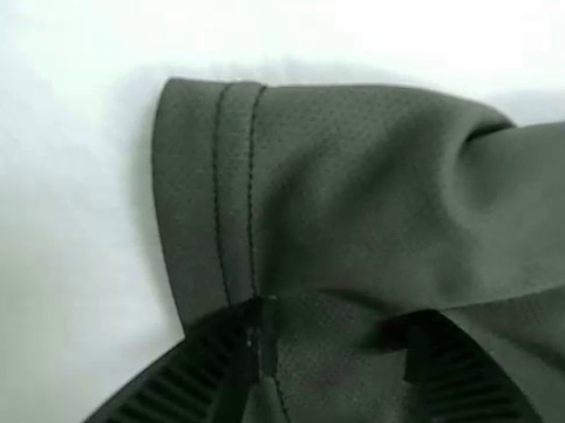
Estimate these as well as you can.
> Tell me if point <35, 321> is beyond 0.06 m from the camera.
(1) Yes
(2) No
1
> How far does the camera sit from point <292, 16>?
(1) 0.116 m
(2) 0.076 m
1
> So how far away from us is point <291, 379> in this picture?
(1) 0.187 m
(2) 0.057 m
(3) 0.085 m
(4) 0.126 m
4
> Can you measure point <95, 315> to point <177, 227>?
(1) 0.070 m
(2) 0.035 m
2
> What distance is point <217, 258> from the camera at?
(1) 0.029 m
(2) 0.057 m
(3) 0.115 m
3
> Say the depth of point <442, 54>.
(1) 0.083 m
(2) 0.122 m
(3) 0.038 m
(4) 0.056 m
2
